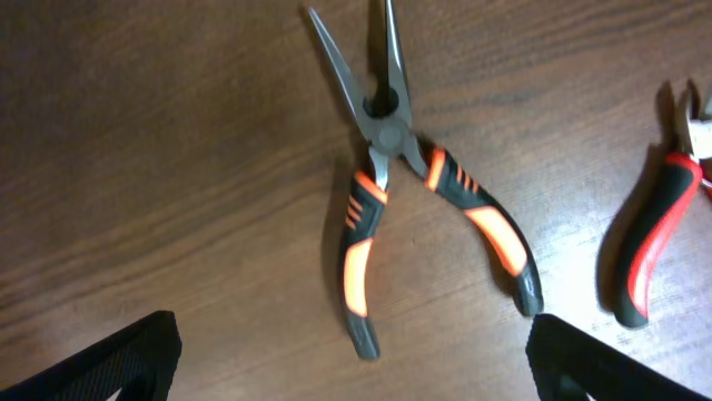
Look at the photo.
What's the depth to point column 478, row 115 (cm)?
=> About 16.2 cm from the camera.
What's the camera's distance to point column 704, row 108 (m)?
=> Maybe 0.157 m.
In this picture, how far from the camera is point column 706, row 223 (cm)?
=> 16.9 cm from the camera.
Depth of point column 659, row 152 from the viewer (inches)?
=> Depth: 6.4 in.
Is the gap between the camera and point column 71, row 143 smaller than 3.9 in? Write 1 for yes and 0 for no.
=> 0
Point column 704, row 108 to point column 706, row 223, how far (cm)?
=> About 5.4 cm.
